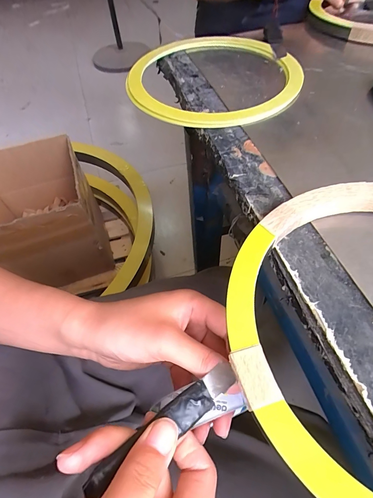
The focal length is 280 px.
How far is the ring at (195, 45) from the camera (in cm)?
36.0
